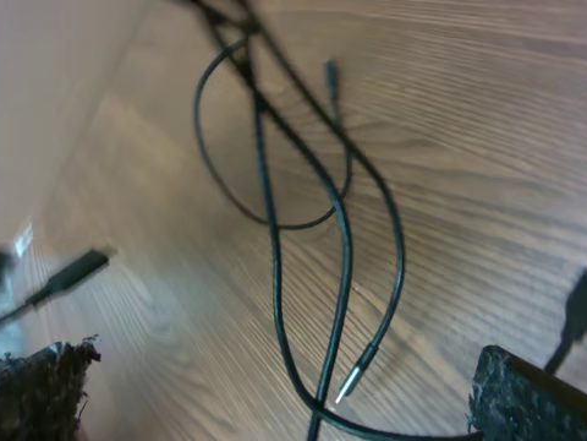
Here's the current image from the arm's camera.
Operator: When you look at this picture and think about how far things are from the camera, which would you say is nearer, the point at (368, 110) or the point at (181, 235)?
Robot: the point at (368, 110)
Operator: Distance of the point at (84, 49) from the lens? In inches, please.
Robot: around 27.3 in
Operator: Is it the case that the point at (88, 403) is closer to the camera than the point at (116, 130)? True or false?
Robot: true
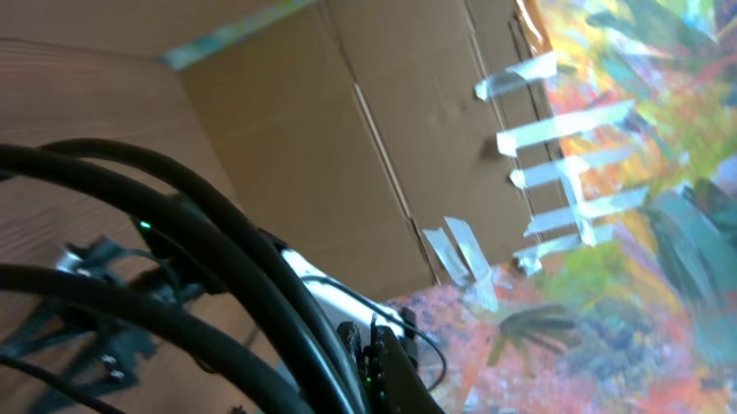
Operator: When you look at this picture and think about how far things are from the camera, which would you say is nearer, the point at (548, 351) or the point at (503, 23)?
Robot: the point at (503, 23)
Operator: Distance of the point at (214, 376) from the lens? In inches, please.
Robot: around 28.8 in
